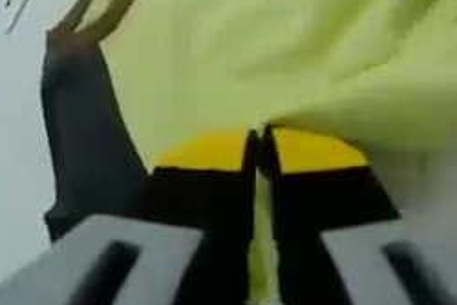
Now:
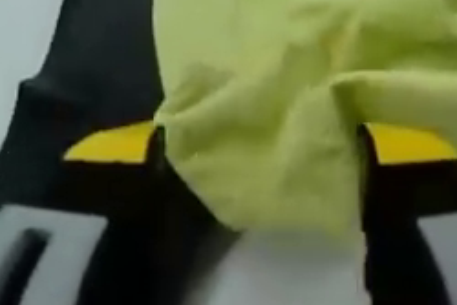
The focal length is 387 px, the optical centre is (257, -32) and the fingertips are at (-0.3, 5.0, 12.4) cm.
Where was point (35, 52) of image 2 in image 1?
[44, 180]
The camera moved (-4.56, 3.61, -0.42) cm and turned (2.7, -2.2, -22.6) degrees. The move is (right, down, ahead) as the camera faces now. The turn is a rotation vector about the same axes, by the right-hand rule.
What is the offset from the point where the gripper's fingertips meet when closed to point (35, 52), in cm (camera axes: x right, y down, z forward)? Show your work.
In image 1: (44, 180)
Lens distortion: too large to triangulate
Estimated depth ≈ 22.0 cm
Right of the camera ≈ -14.6 cm
Down from the camera ≈ 5.5 cm
Offset = (right, down, depth) - fingertips = (-14.6, 5.5, 22.0) - (-0.3, 5.0, 12.4) = (-14.3, 0.5, 9.6) cm
Would the fingertips close on that exact spot? no
